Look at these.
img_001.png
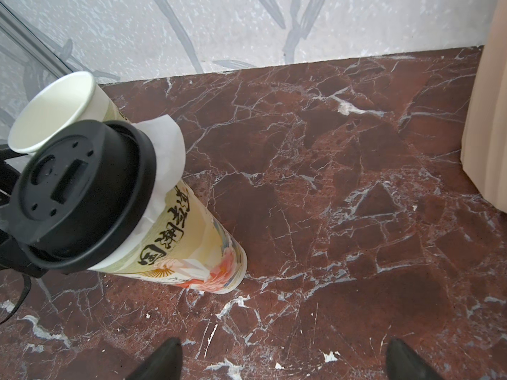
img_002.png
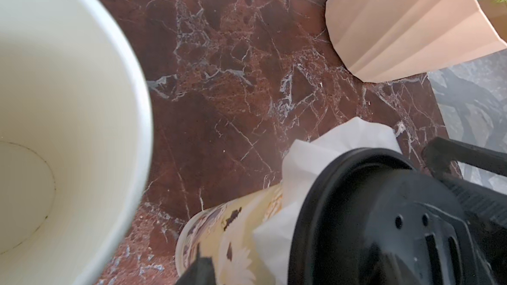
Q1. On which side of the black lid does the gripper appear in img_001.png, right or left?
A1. right

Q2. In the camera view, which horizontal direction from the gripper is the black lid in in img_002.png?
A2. right

